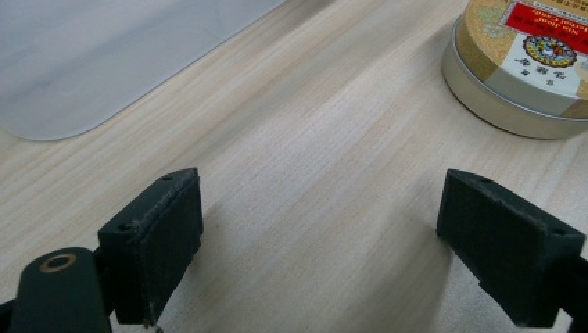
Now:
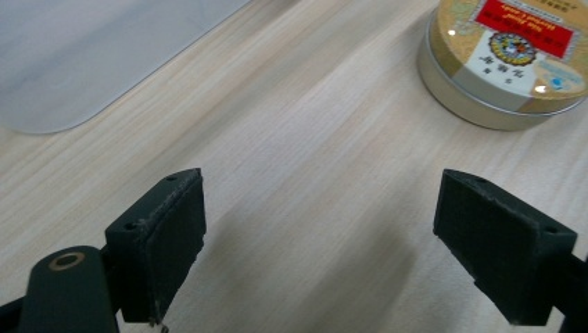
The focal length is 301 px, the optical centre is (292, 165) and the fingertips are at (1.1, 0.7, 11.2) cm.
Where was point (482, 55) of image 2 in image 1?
[517, 57]
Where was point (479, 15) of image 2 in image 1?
[509, 20]
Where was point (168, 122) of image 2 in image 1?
[180, 130]
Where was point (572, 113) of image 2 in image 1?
out of view
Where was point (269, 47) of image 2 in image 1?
[287, 56]
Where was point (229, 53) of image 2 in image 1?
[246, 62]
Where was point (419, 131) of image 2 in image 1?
[450, 140]
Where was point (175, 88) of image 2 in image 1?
[189, 95]
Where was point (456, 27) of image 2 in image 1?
[486, 30]
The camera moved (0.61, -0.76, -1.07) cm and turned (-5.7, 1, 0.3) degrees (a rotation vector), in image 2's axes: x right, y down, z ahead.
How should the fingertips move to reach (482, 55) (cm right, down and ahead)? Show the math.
In image 1: (517, 57)
Lens distortion: small
With the camera's turn undone = (517, 57) rotated by (5.7, -1, -0.3) degrees = (517, 22)
Shift in x = 517 - 482 = 35 px
Pixels from centre = 517 - 292 = 225 px
Depth = (focal length × move right - pixels from centre × move ahead) / shift = (301 × 0.61 - 225 × (-1.07)) / 35 = (183.61 - (-240.75)) / 35 = 424.36 / 35 = 12.1 cm
Right of the camera = (x - centre x) × depth / focal length = (482 - 292) × 12.1 / 301 = 7.6 cm
Down from the camera = (y - centre y) × depth / focal length = (55 - 165) × 12.1 / 301 = -4.4 cm
From the fingertips = (right, down, depth) - fingertips = (7.6, -4.4, 12.1) - (1.1, 0.7, 11.2) = (6.5, -5.1, 0.9) cm
Between the fingers? no
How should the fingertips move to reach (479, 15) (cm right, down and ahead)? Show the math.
In image 1: (509, 20)
Lens distortion: small
With the camera's turn undone = (509, 20) rotated by (5.7, -1, -0.3) degrees = (512, -18)
Shift in x = 512 - 479 = 33 px
Pixels from centre = 512 - 292 = 220 px
Depth = (focal length × move right - pixels from centre × move ahead) / shift = (301 × 0.61 - 220 × (-1.07)) / 33 = (183.61 - (-235.4)) / 33 = 419.01 / 33 = 12.7 cm
Right of the camera = (x - centre x) × depth / focal length = (479 - 292) × 12.7 / 301 = 7.9 cm
Down from the camera = (y - centre y) × depth / focal length = (15 - 165) × 12.7 / 301 = -6.3 cm
From the fingertips = (right, down, depth) - fingertips = (7.9, -6.3, 12.7) - (1.1, 0.7, 11.2) = (6.8, -7.0, 1.5) cm
Between the fingers? no
